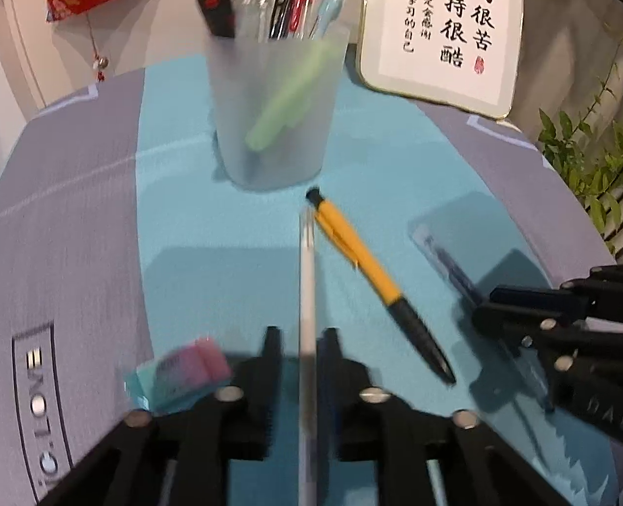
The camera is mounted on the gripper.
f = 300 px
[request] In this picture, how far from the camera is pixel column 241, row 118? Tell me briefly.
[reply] Close to 5.3 in.
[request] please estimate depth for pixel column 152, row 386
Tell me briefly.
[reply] Looks like 4.1 in.
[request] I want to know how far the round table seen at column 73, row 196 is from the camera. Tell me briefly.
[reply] 6.4 in.
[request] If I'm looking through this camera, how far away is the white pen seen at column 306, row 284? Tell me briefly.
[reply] Approximately 5.7 in.
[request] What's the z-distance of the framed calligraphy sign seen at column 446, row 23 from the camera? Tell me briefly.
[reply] The camera is 8.6 in from the framed calligraphy sign seen at column 446, row 23.
